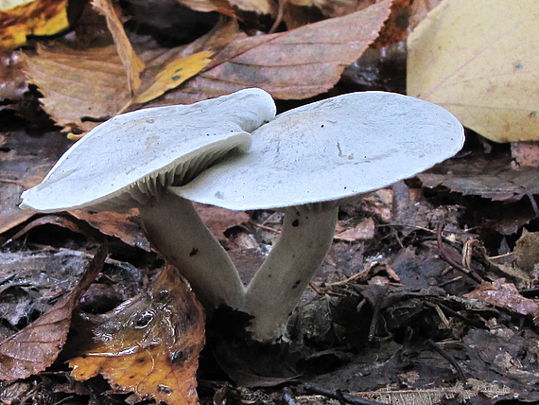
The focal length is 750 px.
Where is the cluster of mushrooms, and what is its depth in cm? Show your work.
Position in the image: (248, 179)
Edge pixels: (21, 205), (460, 145)
Span in the image = sqrt((460 - 21)^2 + (205 - 145)^2) = 443 px
Real span: about 7.7 cm
Depth = focal length * real span / span in the image = 750 * 7.7 / 443 = 13.0 cm
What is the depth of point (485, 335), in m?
0.15
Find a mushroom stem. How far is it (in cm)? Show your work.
Position in the image: (288, 268)
Edge pixels: (253, 336), (319, 205)
Span in the image = sqrt((319 - 253)^2 + (336 - 205)^2) = 147 px
Real span: about 2.8 cm
Depth = focal length * real span / span in the image = 750 * 2.8 / 147 = 14.3 cm
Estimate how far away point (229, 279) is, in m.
0.15
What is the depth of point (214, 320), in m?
0.15
